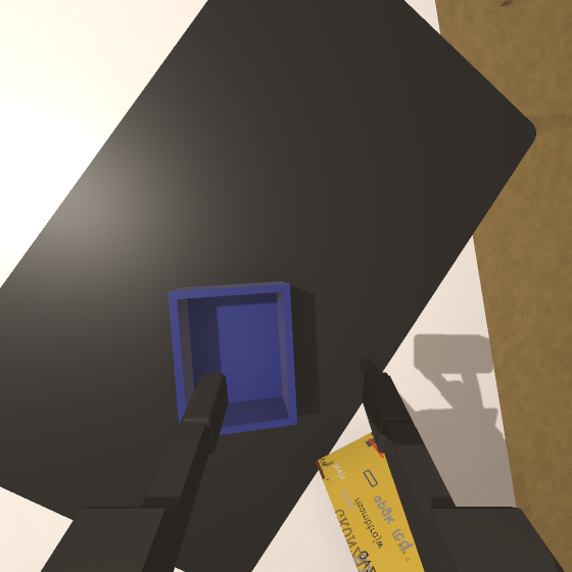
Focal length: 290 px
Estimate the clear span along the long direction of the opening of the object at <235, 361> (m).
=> 0.12
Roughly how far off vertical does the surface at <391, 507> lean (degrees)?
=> 0
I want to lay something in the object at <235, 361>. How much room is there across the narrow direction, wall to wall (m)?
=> 0.09
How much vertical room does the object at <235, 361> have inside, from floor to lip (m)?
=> 0.05
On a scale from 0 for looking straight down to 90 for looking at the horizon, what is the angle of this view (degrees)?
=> 10
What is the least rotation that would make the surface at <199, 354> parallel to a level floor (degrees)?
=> 0
